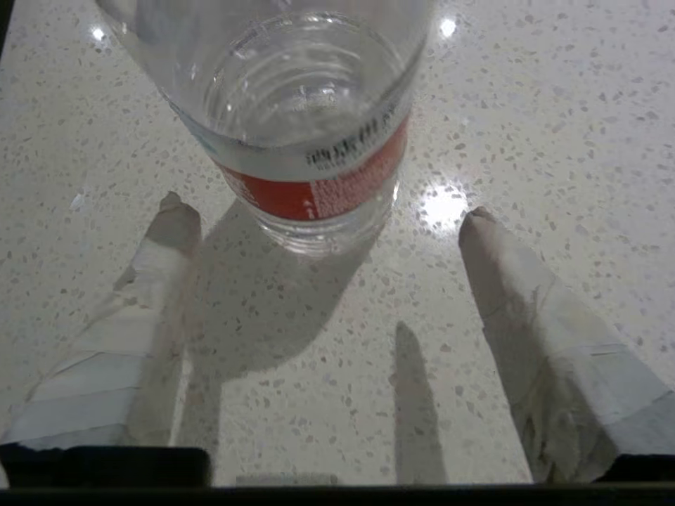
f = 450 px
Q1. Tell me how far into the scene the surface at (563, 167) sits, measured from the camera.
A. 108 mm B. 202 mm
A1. B.

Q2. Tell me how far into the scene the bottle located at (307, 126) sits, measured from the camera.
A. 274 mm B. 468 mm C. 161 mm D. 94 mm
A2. D.

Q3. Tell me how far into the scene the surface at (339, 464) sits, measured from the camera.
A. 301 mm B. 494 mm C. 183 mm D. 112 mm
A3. C.

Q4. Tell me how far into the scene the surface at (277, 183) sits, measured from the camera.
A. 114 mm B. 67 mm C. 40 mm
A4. A.

